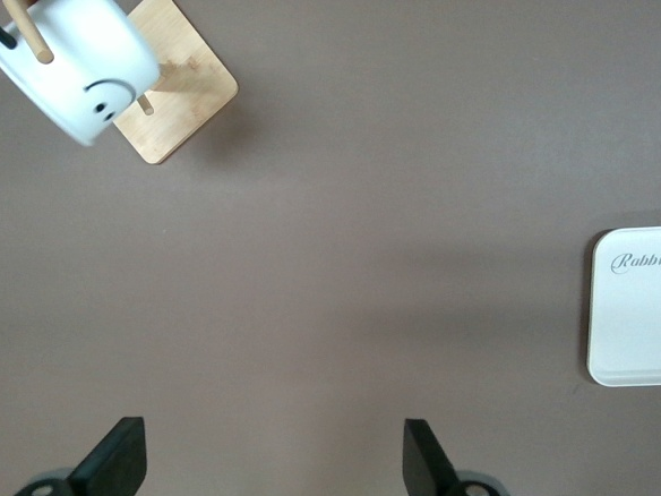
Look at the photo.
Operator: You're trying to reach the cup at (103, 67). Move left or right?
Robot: Left
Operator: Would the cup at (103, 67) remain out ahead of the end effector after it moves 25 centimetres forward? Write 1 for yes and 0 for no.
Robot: 0
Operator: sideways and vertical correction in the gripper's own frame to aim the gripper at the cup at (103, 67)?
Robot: Left 13.0 centimetres; up 19.6 centimetres
